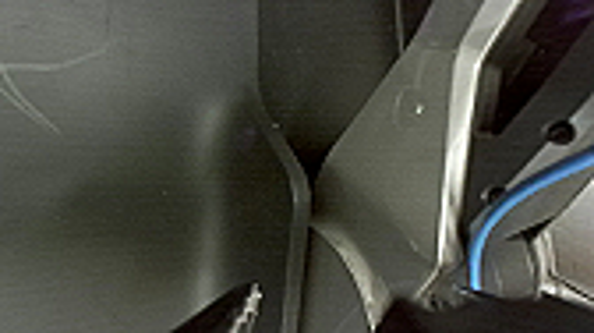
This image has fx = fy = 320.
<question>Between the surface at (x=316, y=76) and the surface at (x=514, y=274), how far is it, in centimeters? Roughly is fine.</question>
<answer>19 cm</answer>
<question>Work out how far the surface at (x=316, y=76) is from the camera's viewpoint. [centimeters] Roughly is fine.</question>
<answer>25 cm</answer>
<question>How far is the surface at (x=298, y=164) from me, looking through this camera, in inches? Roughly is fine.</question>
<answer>6 in</answer>
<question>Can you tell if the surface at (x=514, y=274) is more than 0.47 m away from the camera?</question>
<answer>no</answer>
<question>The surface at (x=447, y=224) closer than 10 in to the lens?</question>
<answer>yes</answer>
